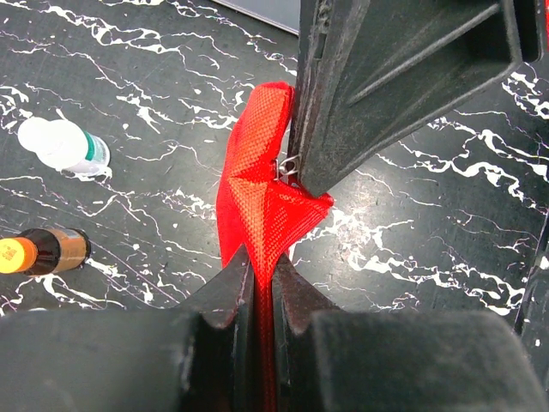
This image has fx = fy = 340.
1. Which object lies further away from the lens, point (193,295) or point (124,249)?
Point (124,249).
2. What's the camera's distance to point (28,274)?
11.6 inches.
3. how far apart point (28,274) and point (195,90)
9.8 inches.
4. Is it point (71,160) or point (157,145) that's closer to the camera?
Point (71,160).
